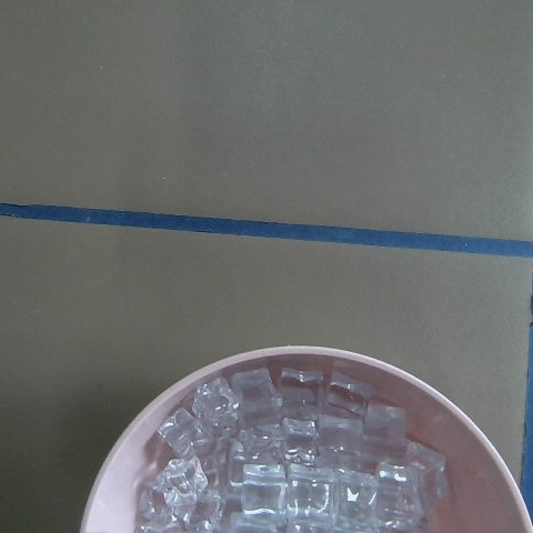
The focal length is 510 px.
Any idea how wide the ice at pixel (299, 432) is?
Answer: 0.7 in.
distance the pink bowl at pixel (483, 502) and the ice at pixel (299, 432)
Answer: 3.6 in.
